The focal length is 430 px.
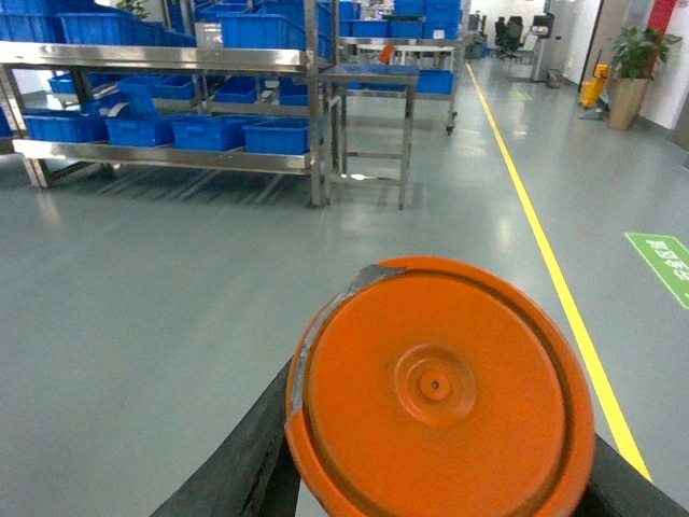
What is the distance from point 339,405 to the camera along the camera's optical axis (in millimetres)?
66

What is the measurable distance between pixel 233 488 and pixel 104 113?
349.4 cm

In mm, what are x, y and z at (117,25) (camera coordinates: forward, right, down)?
(2208, -1202, -1253)

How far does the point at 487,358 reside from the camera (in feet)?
0.220

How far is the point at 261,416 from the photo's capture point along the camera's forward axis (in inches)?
2.73

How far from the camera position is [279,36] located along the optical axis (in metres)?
2.104

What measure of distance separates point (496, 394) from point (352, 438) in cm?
2.3

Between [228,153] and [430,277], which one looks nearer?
[430,277]

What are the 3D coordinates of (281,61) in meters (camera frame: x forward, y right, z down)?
(2.145, -0.350, -1.031)

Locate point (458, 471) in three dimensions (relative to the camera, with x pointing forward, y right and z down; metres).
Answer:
(0.063, 0.015, 0.029)

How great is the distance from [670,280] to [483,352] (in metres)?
2.448

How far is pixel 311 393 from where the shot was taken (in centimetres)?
6.7

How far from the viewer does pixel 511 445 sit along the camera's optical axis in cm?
6.3

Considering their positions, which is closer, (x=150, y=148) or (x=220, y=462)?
(x=220, y=462)

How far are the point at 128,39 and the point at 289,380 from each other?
280.2 centimetres

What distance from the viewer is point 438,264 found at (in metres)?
0.070

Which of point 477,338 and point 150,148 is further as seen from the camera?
point 150,148

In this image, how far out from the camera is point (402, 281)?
2.73 inches

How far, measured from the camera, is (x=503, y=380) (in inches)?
2.60

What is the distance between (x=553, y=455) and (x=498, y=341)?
0.017m
